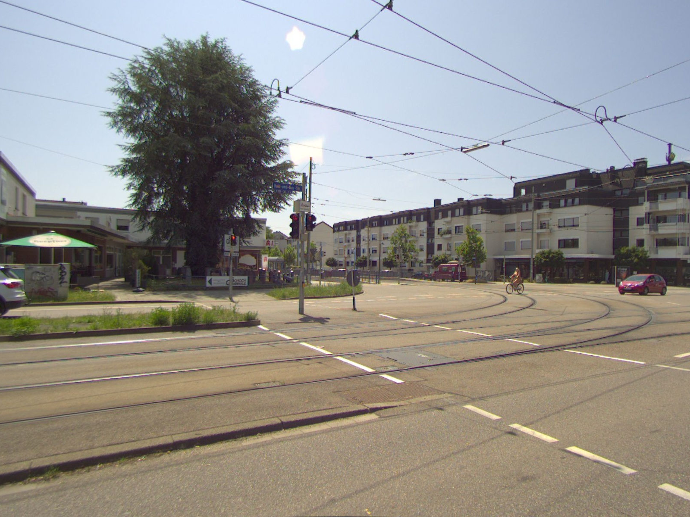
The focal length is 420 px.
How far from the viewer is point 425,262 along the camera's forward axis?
258 ft

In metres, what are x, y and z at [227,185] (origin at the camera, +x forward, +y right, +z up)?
(30.75, -8.49, 5.13)

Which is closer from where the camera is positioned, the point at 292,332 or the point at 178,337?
the point at 178,337

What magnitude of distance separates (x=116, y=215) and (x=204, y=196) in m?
16.5

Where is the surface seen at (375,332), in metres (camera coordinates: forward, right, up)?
(10.12, 0.73, -1.70)

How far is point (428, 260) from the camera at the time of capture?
7655cm

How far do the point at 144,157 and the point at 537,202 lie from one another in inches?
2117

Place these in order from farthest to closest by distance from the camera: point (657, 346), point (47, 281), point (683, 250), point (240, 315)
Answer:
point (683, 250), point (47, 281), point (240, 315), point (657, 346)

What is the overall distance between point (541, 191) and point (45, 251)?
197 feet

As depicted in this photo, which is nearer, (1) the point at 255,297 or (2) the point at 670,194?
(1) the point at 255,297

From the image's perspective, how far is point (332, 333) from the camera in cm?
997

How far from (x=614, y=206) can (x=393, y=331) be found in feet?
201

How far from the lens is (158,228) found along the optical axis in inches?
1221

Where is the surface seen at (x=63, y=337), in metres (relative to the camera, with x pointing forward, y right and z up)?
(8.68, -5.79, -1.55)

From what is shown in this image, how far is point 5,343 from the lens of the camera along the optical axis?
25.9 feet

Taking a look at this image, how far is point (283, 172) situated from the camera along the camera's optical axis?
34.7m

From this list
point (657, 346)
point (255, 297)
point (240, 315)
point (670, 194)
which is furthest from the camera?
point (670, 194)

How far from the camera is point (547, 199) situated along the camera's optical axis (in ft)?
182

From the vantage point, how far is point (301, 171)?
34812 millimetres

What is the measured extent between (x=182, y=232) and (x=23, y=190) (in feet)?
35.9

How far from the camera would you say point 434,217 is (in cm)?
7638

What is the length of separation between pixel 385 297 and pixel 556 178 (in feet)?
172

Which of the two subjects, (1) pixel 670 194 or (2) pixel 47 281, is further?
(1) pixel 670 194
